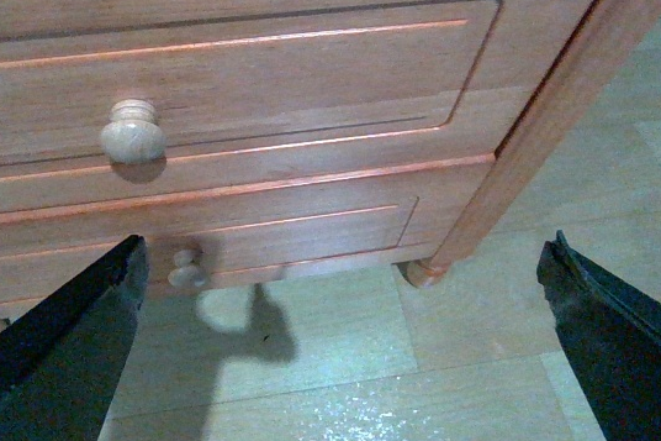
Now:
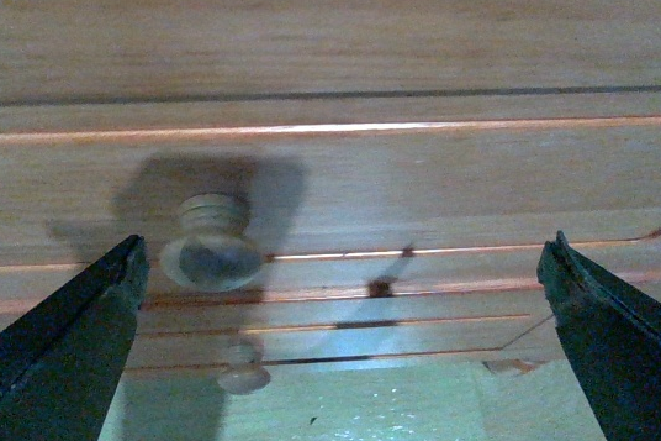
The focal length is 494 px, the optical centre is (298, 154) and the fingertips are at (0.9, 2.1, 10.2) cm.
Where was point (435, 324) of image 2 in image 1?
[328, 218]
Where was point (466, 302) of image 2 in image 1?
[341, 192]
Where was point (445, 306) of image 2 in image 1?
[327, 198]
